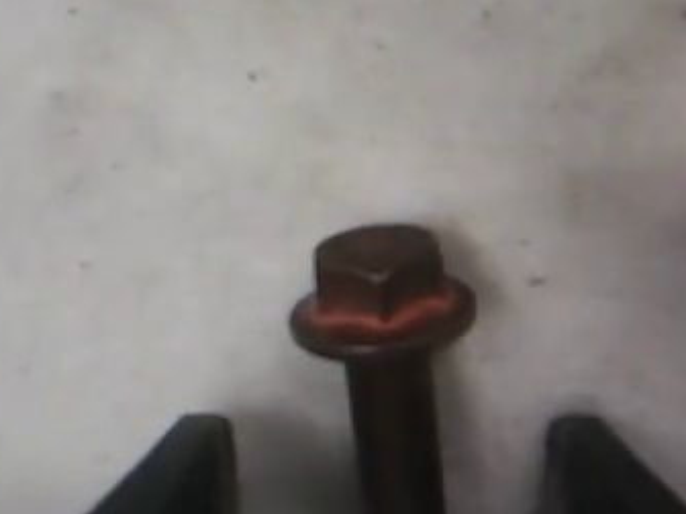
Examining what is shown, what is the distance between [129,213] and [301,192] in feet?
0.068

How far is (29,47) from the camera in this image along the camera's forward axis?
11.5cm

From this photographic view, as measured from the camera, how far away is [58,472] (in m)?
0.130

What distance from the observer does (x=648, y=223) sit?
109 millimetres

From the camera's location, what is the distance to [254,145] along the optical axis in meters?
0.114

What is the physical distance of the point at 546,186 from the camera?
0.361ft

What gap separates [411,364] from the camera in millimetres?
109

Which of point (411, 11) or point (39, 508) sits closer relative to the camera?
point (411, 11)

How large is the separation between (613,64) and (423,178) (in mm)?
24

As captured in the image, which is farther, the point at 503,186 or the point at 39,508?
the point at 39,508

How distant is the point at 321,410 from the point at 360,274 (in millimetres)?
25

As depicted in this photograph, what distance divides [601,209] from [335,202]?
0.030 meters

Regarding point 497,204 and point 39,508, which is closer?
point 497,204

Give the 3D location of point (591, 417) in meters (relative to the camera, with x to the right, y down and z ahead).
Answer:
(0.028, 0.018, 0.114)

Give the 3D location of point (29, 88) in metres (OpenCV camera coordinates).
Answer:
(-0.036, -0.019, 0.116)

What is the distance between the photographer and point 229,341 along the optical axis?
0.398ft

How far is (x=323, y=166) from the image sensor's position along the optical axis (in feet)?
0.372
